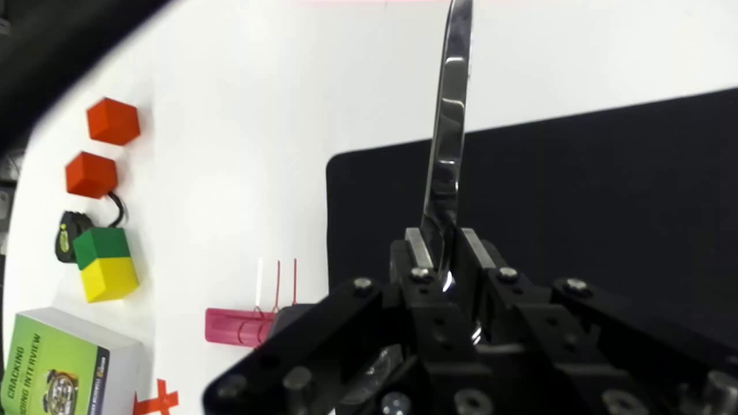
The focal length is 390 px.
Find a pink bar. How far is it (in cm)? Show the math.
Location: (237, 327)
Edge pixels: (237, 345), (240, 311)
Apparent size = sqrt((240 - 237)^2 + (345 - 311)^2) = 34 px
Real size ≈ 4.0 cm
Depth = focal length * real size / apparent size = 390 * 4.0 / 34 = 45.9 cm
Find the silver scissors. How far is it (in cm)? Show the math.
Location: (447, 144)
Edge pixels: (432, 142), (463, 145)
Apparent size = sqrt((463 - 432)^2 + (145 - 142)^2) = 31 px
Real size ≈ 1.3 cm
Depth = focal length * real size / apparent size = 390 * 1.3 / 31 = 16.4 cm
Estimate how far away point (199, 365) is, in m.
0.527
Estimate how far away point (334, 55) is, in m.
0.468
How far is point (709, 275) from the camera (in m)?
0.304
